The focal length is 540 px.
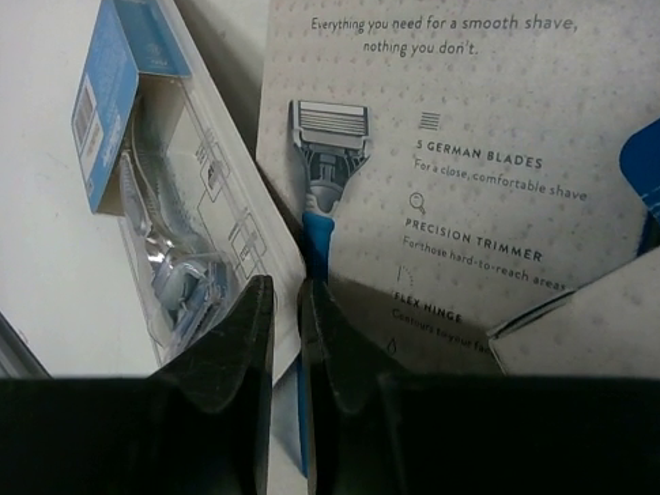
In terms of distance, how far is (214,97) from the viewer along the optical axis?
0.19 m

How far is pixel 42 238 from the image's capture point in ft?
1.23

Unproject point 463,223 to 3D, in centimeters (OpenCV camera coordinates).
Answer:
(3.1, -0.6, 13.0)

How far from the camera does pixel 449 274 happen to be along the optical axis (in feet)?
0.44

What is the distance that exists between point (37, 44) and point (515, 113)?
0.35 meters

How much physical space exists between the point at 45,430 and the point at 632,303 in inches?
3.05

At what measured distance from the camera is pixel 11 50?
0.37 meters

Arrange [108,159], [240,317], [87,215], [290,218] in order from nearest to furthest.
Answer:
[240,317] < [290,218] < [108,159] < [87,215]

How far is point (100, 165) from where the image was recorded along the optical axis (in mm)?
234

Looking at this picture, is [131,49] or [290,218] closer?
[290,218]

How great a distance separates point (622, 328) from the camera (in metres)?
0.08

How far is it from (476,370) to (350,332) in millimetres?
47

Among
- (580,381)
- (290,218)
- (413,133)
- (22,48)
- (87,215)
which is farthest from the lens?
(22,48)

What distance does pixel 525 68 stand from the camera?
115 mm

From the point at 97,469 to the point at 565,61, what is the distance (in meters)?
0.11

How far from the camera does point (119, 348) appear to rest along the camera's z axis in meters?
0.32

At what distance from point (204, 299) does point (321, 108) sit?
75 millimetres

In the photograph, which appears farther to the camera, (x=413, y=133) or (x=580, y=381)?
(x=413, y=133)

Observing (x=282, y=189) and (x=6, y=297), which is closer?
(x=282, y=189)

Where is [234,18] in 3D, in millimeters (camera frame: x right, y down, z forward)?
(-40, -96, 217)

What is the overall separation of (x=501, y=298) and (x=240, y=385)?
0.244 ft

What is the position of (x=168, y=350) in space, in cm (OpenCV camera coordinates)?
(-5.9, 3.7, 19.3)

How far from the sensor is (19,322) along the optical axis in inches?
16.64
